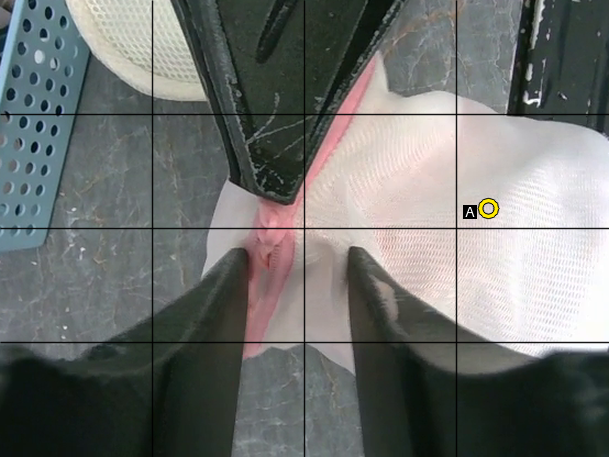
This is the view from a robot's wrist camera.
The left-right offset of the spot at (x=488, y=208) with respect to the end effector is 6.1 cm right.
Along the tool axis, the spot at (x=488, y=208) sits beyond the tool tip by 1.3 cm.
